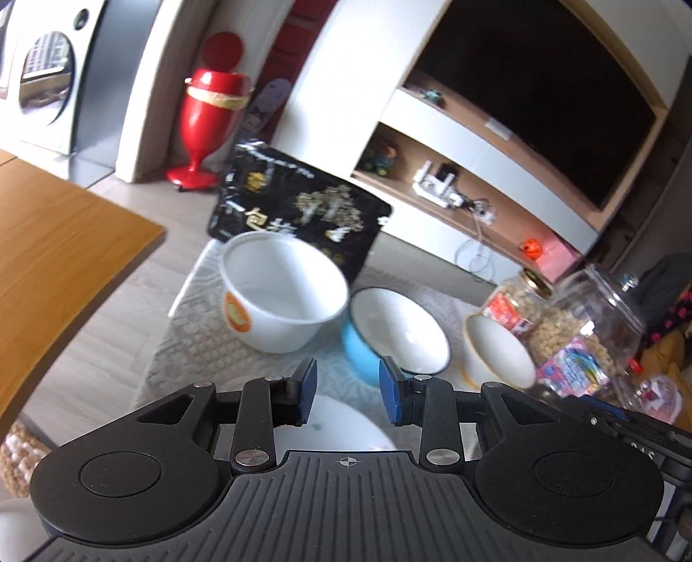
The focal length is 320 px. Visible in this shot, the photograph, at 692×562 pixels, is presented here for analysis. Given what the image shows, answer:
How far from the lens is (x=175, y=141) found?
1316mm

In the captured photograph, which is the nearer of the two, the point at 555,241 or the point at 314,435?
the point at 314,435

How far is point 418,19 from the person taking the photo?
1150mm

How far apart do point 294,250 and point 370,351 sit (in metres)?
0.165

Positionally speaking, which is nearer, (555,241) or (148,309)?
(148,309)

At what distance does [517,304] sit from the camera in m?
0.593

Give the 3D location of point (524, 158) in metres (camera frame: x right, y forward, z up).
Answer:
(1.128, 1.720, 0.808)

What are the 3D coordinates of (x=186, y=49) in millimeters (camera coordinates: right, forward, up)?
(-673, 957, 991)

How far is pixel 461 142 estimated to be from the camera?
5.064 ft

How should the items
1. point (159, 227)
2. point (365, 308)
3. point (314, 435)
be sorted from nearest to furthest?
point (159, 227)
point (314, 435)
point (365, 308)

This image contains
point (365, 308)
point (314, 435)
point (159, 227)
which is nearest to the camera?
point (159, 227)

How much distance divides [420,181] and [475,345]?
5.513 feet

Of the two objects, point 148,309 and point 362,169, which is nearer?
point 148,309

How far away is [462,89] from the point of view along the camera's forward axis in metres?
1.468

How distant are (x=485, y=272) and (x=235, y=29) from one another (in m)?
2.026

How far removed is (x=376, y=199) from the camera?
43.0cm

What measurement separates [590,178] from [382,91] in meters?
1.561

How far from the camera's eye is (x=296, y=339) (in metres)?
0.336

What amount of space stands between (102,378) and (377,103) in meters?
1.589

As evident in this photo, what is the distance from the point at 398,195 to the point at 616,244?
6.453 ft

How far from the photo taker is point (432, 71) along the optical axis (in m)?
1.413

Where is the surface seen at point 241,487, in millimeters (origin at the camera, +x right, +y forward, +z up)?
(-20, 49, -38)

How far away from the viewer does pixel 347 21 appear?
3.850ft
